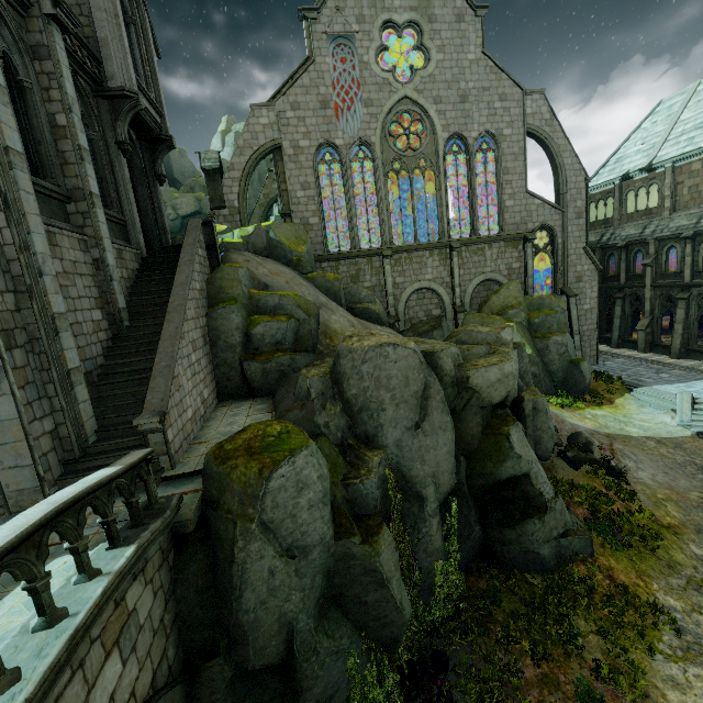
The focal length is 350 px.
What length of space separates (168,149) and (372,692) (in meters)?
21.6

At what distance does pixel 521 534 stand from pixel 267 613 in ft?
27.2

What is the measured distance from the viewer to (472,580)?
1130cm

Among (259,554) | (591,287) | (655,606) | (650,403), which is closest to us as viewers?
(259,554)

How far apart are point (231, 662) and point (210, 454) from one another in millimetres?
3722

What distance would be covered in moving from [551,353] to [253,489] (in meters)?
21.8

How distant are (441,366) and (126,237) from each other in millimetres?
12769

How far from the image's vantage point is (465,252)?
2492 cm

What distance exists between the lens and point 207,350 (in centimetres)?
1277

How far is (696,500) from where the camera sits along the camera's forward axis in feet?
45.5

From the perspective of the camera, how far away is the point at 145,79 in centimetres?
1554

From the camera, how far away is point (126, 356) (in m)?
10.5

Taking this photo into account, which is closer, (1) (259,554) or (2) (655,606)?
(1) (259,554)

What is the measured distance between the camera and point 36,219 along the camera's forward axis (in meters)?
7.71

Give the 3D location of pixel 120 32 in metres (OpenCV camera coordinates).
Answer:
(-8.37, -11.55, 12.73)

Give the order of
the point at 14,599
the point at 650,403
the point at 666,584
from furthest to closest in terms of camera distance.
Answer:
the point at 650,403
the point at 666,584
the point at 14,599

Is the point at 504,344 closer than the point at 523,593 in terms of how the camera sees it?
No

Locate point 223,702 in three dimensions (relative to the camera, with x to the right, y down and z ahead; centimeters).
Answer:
(-228, 626, 627)

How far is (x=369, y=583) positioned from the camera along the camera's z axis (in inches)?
304

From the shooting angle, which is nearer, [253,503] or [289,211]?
[253,503]

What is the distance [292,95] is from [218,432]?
850 inches

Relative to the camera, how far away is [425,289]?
24938 mm

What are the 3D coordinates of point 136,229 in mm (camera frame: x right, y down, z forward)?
(-8458, -4824, 13844)
